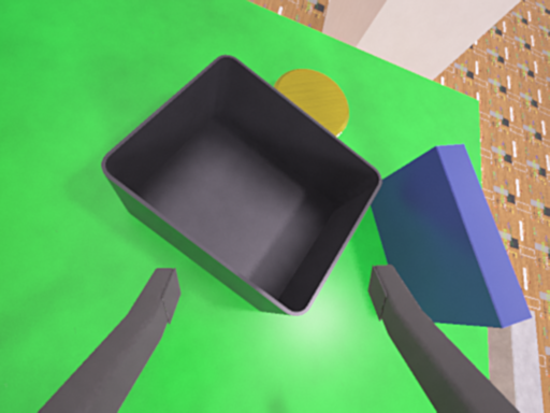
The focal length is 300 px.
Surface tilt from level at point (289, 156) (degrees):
90°
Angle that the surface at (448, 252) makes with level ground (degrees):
90°
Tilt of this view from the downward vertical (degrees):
23°
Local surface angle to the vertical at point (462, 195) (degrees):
90°
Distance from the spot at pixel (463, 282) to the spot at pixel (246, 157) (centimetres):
21.7 cm
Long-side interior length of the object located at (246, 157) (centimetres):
15.8 cm
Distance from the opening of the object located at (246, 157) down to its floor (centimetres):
8.1 cm
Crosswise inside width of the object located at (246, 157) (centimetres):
12.9 cm
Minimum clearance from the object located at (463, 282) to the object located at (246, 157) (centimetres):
4.3 cm
